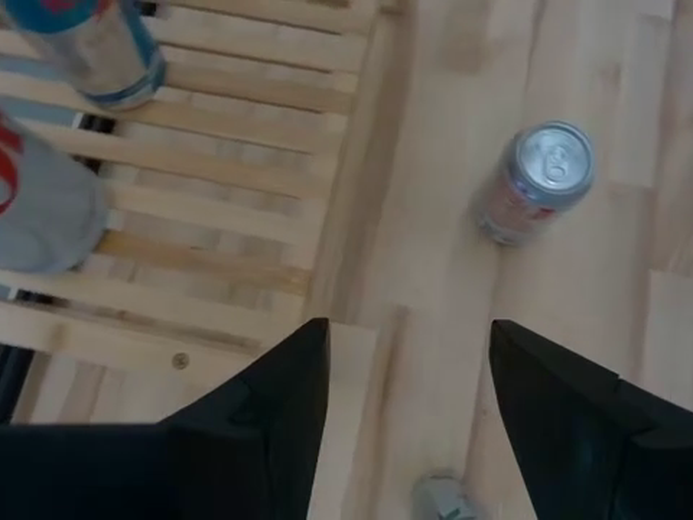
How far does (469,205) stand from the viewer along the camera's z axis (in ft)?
1.42

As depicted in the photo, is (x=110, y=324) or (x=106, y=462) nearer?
(x=106, y=462)

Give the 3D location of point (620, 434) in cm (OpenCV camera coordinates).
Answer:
(3.6, 2.3, 5.9)

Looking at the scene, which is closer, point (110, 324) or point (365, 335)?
point (110, 324)

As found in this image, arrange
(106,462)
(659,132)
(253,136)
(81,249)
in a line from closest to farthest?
(106,462)
(81,249)
(253,136)
(659,132)

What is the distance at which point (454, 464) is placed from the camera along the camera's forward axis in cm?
38.4

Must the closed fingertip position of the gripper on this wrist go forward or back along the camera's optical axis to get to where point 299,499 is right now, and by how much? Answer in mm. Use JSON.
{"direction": "back", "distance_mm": 30}

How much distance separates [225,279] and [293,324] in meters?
0.04

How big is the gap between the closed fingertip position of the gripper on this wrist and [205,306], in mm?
171

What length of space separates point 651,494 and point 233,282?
0.23m

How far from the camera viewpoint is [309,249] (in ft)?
0.84

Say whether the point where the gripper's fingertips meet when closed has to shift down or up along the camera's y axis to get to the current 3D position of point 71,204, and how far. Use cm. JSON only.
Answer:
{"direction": "up", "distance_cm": 4.6}

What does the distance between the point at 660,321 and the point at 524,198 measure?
0.20m

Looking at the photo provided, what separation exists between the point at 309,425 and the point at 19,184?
0.591 feet

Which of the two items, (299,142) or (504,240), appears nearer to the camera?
(299,142)

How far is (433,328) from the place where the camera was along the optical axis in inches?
16.13

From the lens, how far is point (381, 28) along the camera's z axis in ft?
1.57

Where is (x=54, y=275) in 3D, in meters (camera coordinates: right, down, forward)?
(-0.155, 0.008, 0.257)

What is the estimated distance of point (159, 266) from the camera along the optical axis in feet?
0.88

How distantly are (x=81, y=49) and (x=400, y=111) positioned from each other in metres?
0.29

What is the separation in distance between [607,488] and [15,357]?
18.49 inches

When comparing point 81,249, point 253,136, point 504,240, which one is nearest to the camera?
point 81,249

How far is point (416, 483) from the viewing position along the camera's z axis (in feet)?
1.25

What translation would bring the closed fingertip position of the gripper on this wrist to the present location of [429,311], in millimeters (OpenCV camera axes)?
(57, 26, 305)

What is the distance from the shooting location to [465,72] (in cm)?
46.3

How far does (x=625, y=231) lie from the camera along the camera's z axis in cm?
41.8

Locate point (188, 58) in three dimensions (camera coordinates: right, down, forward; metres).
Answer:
(-0.096, -0.123, 0.292)
